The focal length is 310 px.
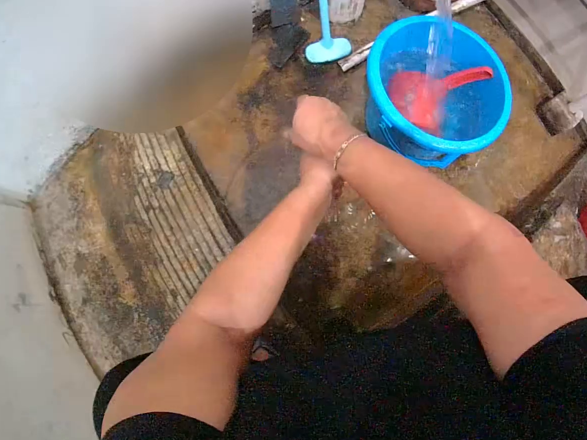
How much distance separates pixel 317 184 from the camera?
38.1cm

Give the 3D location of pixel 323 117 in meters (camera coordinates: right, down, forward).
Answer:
(0.035, -0.130, 0.375)

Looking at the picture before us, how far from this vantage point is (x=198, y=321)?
269 mm

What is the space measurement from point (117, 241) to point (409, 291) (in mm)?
686

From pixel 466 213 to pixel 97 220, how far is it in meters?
0.769

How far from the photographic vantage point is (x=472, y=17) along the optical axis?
0.650m

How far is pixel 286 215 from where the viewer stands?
360 millimetres

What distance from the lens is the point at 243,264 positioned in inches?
12.64

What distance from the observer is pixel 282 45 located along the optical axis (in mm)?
687

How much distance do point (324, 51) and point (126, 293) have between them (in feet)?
2.386

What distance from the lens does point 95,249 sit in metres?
0.645

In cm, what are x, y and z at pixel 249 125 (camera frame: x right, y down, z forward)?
(-11.0, -22.1, 70.5)

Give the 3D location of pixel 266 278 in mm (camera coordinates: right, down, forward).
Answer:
(-30, 63, 332)

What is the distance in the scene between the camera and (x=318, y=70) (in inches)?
26.83

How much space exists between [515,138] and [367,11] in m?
0.540

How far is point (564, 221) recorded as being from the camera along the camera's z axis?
1.515ft

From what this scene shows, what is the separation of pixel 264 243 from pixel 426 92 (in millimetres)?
434
